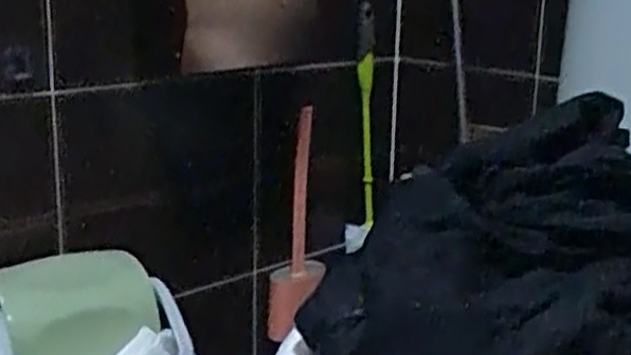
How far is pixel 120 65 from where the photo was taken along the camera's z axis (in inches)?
42.69

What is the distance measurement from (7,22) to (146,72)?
0.196m

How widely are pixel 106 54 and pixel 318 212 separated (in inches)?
25.42

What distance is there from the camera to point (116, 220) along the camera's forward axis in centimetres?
128.9

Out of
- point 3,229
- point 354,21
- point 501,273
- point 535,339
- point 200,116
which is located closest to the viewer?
point 535,339

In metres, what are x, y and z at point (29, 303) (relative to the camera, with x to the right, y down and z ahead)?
(-0.322, 0.141, 0.907)

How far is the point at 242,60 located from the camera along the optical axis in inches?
42.78

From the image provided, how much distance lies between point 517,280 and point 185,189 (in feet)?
2.508

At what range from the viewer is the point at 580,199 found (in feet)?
2.068

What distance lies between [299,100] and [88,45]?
12.03 inches

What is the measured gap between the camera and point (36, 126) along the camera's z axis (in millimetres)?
1004

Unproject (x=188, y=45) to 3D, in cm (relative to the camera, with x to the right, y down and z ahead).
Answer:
(-16.4, -17.1, 103.2)

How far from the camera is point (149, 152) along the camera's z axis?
1216mm

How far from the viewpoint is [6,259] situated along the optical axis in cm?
96.7

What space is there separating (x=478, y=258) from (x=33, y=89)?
58.6 cm

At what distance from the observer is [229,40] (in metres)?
1.056

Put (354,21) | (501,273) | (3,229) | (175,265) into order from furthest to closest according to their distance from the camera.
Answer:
(354,21) → (175,265) → (3,229) → (501,273)

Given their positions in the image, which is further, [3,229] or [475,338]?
[3,229]

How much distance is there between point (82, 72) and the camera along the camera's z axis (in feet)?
3.658

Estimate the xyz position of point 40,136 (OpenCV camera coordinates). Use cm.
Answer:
(-34.6, -5.2, 100.9)

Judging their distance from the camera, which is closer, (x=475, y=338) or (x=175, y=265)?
(x=475, y=338)

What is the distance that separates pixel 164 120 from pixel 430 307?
26.95 inches

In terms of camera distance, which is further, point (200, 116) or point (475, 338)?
point (200, 116)
